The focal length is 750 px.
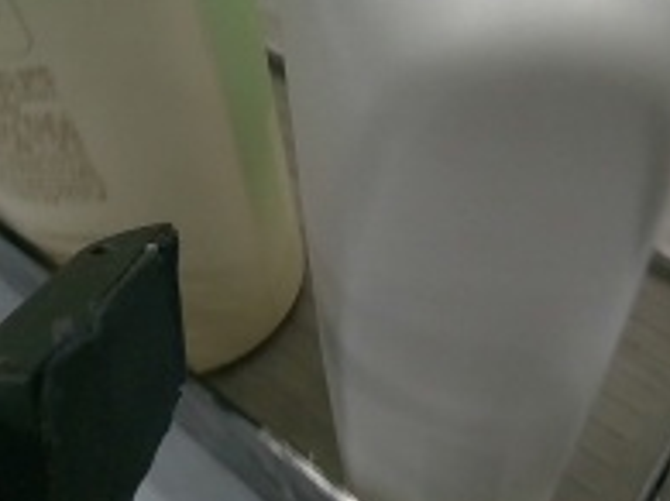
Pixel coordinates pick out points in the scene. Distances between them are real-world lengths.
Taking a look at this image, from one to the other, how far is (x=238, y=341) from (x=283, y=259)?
0.030 m

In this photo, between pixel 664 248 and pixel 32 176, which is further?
pixel 664 248

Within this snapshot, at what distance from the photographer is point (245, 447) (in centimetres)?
17.8

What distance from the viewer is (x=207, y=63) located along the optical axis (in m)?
0.159

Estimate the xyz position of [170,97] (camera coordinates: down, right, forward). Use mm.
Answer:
(-32, -34, 158)

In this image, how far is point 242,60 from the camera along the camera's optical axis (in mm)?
173

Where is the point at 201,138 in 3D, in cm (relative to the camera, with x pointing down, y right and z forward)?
(-2.5, -3.0, 17.1)

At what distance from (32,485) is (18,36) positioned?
9.4 cm

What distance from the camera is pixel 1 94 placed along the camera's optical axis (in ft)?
0.480

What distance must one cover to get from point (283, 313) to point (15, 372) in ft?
0.604

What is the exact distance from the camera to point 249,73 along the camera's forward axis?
0.178 metres

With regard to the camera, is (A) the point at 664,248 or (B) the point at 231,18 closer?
(B) the point at 231,18

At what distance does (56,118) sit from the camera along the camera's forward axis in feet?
0.498

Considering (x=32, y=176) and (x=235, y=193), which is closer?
(x=32, y=176)

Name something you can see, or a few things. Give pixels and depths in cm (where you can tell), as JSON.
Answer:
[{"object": "tray", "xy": [630, 495], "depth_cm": 21.4}, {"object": "green bottle", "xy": [46, 32], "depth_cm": 13.6}, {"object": "white bottle", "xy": [493, 187]}]

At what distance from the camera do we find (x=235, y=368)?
0.249m

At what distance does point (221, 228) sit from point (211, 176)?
0.063ft

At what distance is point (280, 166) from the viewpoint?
0.715 feet
